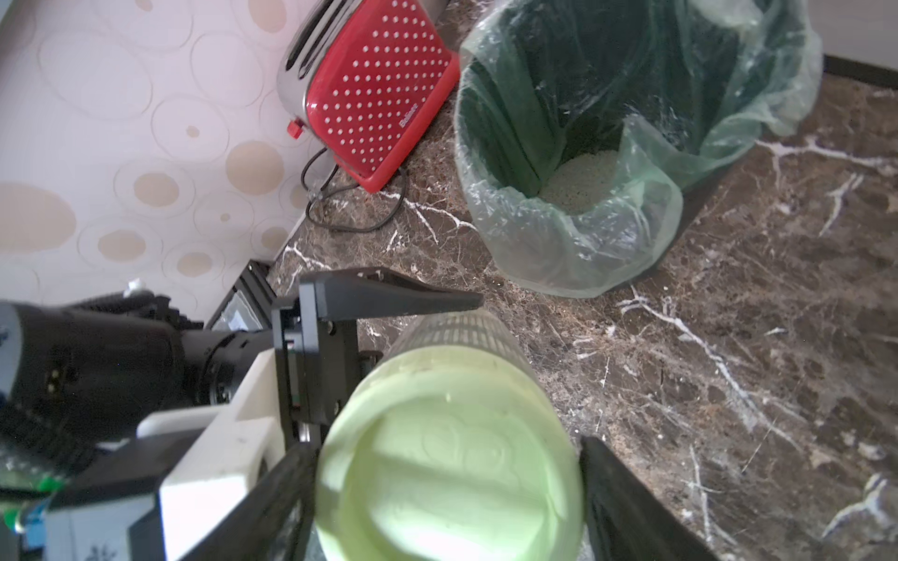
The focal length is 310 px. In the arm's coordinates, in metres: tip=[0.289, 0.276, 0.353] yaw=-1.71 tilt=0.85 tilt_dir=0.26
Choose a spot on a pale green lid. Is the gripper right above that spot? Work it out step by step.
Pale green lid: pixel (446, 467)
Spot straight below the gripper: (449, 457)
Error right in the picture ≈ 0.002 m
Error up in the picture ≈ -0.002 m
Picture right, in the arm's axes = (cos(yaw), sin(yaw)) = (cos(-1.71), sin(-1.71)) = (-0.139, -0.990)
Picture up, in the arm's axes = (-sin(yaw), cos(yaw)) = (0.990, -0.139)
Move = error right × picture right + error up × picture up = 0.002 × (-0.139, -0.990) + (-0.002) × (0.990, -0.139) = (-0.002, -0.002) m
New position = tip + move = (0.289, 0.276) + (-0.002, -0.002) = (0.287, 0.274) m
Length of the move = √((-0.002)² + (-0.002)²) = 0.003 m
Lined up (within 0.02 m)? 0.003 < 0.02, so yes
